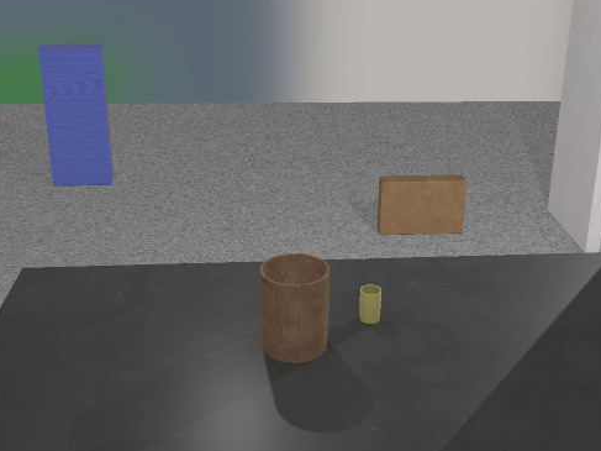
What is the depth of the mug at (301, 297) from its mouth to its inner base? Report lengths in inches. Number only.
4.4

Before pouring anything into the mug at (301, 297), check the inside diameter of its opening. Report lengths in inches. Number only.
3.4

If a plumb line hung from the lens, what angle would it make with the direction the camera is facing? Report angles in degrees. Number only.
65

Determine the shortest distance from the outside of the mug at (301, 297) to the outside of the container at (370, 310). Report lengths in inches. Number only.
2.6

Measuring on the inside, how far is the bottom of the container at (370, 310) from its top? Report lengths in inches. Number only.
1.7

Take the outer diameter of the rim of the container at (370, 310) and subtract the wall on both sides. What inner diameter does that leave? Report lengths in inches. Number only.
1.1

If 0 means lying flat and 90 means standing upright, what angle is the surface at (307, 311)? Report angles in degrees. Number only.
89

